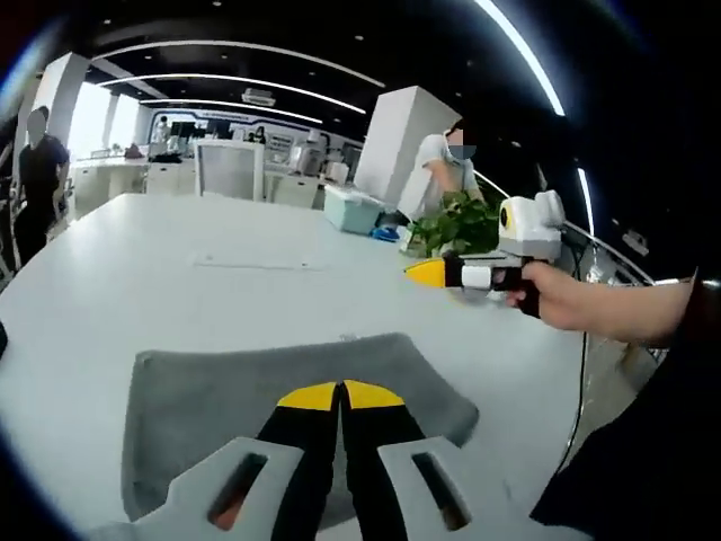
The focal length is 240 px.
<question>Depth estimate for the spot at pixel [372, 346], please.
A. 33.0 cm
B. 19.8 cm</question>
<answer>A</answer>
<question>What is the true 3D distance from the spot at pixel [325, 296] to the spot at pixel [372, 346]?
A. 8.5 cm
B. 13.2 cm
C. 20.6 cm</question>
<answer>B</answer>
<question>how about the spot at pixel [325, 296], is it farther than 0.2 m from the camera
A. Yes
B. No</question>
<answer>A</answer>
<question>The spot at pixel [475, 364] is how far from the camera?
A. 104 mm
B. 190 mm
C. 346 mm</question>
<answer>C</answer>
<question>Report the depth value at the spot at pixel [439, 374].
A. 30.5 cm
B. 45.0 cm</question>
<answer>A</answer>
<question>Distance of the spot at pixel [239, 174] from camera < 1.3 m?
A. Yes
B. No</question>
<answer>A</answer>
